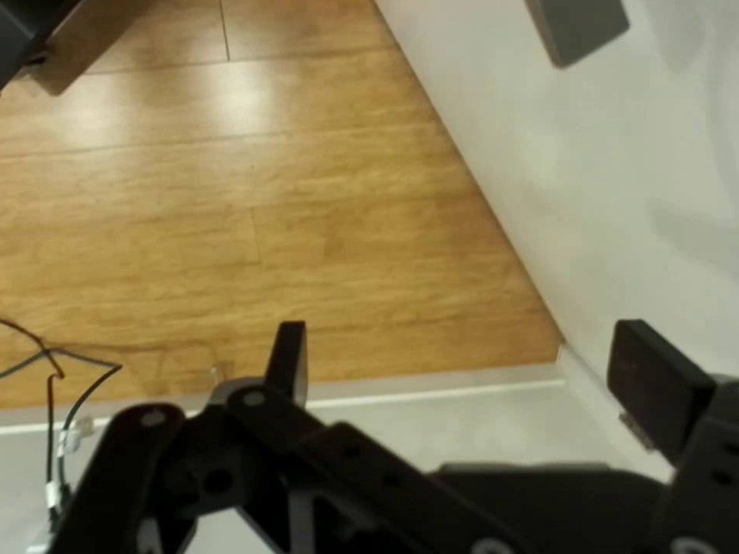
What's the camera-distance offset of the surface at (x=337, y=234) beyond the black block located at (x=18, y=45), in centimetres? A rough figure will do.
Close to 26 cm.
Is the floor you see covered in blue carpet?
No, the floor is light brown with a wood-plank look.
Looking at this photo, what's the depth of the surface at (x=56, y=348), in centimetres? A rough figure will do.
Approximately 120 cm.
Is the surface at (x=412, y=149) in front of the surface at (x=660, y=412), as seen from the camera?
No
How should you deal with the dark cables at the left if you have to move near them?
Move slowly and keep clear of the cables so you don't snag or pull on them.
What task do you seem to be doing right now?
No clear task; the gripper looks open and empty.
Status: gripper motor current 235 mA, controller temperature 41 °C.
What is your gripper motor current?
My gripper motor current is 235 mA.
I need to know which of the surface at (x=374, y=395) and the surface at (x=498, y=447) is farther from the camera.
The surface at (x=374, y=395) is more distant.
